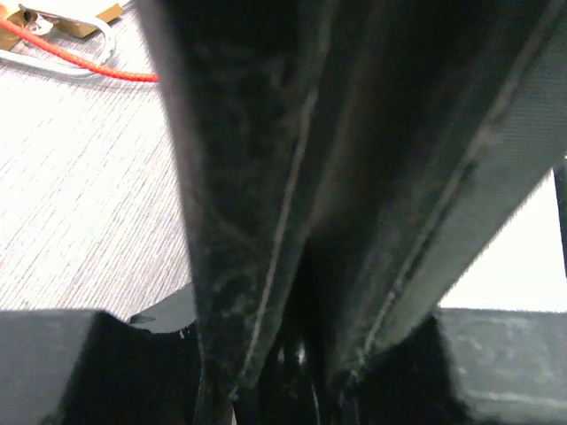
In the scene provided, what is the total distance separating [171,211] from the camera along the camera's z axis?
0.19 meters

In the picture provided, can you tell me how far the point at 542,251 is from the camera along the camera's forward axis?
0.18m

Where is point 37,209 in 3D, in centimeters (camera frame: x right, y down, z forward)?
(-13.2, -0.2, 18.5)

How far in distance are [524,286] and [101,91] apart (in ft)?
0.91

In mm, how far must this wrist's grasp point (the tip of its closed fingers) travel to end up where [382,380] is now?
94

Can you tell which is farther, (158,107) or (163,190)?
(158,107)

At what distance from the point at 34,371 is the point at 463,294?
0.592ft

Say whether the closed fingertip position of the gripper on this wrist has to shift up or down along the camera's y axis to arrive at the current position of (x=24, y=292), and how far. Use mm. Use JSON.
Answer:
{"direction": "down", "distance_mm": 20}

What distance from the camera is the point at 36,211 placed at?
0.18m

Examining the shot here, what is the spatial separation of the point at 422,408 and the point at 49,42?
1.038 feet

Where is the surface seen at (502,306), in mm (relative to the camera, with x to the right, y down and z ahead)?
(107, 45, 168)

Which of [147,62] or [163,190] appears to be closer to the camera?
[163,190]

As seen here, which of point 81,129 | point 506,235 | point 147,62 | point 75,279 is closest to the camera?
point 75,279

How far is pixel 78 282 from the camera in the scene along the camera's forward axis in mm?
166

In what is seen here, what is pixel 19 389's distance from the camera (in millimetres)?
30

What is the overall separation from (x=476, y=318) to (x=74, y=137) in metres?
0.23

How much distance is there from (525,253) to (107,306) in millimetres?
213

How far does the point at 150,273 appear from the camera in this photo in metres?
0.17

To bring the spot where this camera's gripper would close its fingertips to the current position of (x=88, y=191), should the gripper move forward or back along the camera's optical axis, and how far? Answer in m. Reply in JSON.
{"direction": "forward", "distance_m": 0.042}

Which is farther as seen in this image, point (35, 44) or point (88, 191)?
point (35, 44)

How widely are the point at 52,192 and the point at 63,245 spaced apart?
35mm

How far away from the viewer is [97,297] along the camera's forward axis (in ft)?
0.53

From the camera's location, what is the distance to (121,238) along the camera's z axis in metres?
0.18

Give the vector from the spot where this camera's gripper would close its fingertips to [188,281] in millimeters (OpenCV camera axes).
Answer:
(-44, 16, 20)

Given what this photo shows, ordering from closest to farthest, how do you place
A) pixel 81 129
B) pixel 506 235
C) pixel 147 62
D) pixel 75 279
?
pixel 75 279 < pixel 506 235 < pixel 81 129 < pixel 147 62

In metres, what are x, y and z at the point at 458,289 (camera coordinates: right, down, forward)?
(0.087, 0.037, 0.172)

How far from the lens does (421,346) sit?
45 mm
